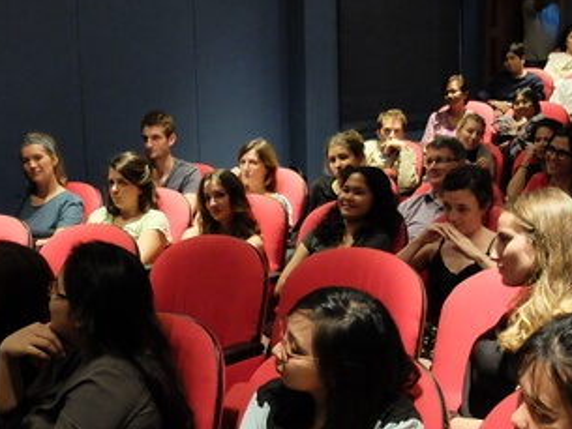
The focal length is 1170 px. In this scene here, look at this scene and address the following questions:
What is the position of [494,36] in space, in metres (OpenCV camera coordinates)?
(2.07, -1.77, 12.15)

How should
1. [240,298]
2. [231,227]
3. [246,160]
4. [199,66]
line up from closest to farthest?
1. [240,298]
2. [231,227]
3. [246,160]
4. [199,66]

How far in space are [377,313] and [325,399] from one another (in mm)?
196

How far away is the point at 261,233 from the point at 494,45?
7686 mm

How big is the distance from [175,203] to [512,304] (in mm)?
2723

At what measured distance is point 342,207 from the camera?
424 centimetres

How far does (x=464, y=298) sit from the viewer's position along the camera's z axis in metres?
3.22

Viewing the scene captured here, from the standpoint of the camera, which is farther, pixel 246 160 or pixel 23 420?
pixel 246 160

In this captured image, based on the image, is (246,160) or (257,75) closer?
(246,160)

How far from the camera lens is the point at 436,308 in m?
4.02

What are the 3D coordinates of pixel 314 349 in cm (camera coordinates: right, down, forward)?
(5, 26, 224)

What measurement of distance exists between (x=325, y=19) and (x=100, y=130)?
94.0 inches

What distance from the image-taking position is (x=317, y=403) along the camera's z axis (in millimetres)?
2297

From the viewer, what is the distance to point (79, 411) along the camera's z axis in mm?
2420

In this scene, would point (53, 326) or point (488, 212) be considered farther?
point (488, 212)

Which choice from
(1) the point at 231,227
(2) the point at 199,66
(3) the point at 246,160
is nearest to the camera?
(1) the point at 231,227

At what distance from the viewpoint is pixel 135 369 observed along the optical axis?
2512 mm

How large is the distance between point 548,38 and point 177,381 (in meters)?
9.53

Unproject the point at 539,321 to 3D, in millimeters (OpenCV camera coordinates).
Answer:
(583, 249, 2754)

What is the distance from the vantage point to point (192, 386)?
8.73 feet

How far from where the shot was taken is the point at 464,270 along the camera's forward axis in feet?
12.6

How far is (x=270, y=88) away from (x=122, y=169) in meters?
4.03

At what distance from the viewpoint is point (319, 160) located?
9115 mm
